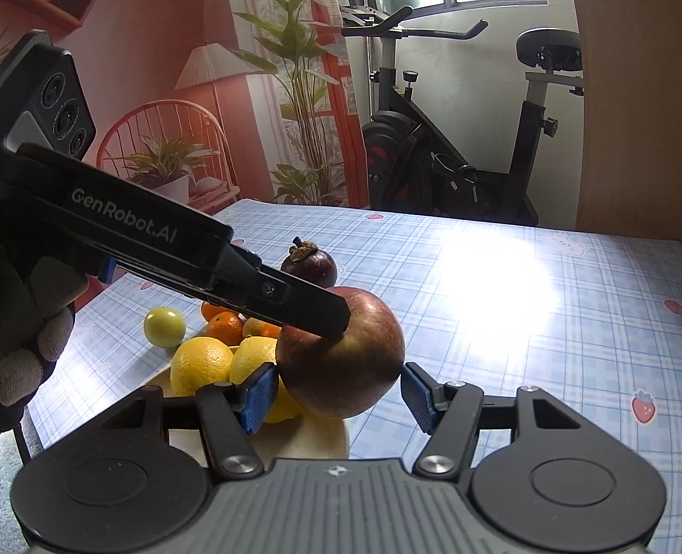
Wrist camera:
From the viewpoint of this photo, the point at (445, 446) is 62 millimeters away.
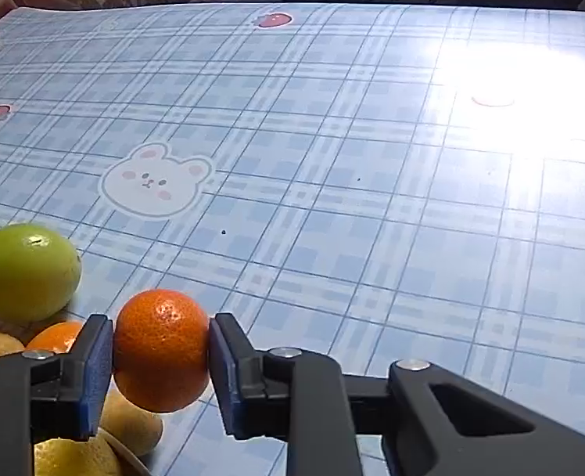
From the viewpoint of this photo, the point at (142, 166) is 324 millimeters away.
